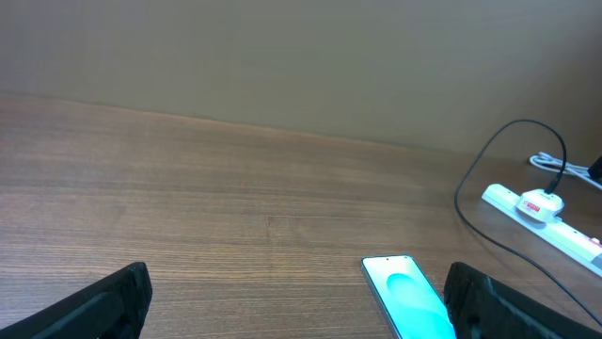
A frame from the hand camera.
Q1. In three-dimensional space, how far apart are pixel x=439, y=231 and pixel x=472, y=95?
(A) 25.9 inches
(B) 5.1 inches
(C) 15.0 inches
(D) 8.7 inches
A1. C

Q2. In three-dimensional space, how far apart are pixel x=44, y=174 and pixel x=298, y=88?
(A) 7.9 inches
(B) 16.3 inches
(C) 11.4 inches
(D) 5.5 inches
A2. B

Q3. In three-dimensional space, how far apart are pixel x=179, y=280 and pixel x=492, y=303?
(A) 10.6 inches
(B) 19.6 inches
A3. A

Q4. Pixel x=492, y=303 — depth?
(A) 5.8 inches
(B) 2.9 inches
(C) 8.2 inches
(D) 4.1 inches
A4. B

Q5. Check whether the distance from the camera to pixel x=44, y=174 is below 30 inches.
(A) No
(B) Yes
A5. B

